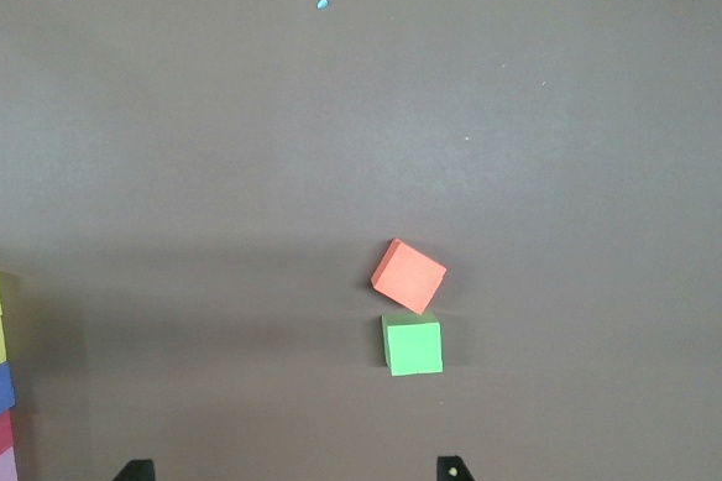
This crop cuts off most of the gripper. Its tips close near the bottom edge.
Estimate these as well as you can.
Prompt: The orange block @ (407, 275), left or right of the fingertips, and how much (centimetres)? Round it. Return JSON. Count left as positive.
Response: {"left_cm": -10}

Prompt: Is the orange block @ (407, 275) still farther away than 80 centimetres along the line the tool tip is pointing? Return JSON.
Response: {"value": false}

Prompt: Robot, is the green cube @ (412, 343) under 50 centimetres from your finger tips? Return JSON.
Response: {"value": true}

